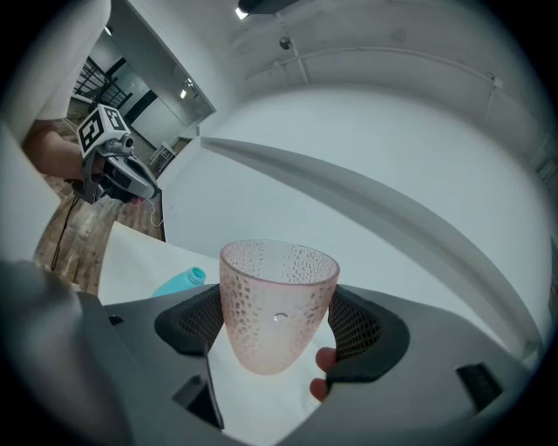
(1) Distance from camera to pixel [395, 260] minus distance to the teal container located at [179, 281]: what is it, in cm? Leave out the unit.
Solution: 31.9
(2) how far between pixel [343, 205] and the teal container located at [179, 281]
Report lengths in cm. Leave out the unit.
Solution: 75.3
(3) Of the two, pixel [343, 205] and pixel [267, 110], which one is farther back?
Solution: pixel [267, 110]
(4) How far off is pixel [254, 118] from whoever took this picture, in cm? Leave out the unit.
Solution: 144.3
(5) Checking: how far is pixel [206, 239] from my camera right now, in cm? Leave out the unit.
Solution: 101.3
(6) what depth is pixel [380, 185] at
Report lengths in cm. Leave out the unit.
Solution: 50.2
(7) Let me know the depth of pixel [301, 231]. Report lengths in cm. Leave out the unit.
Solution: 71.7
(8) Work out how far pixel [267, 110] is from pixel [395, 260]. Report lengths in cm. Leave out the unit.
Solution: 200.0
